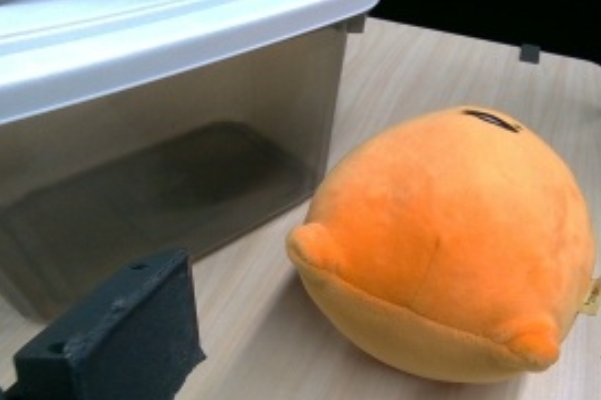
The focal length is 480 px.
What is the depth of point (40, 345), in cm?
6.2
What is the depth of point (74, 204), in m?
0.204
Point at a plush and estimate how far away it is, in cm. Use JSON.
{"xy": [456, 239], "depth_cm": 17.3}
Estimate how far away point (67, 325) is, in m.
0.066
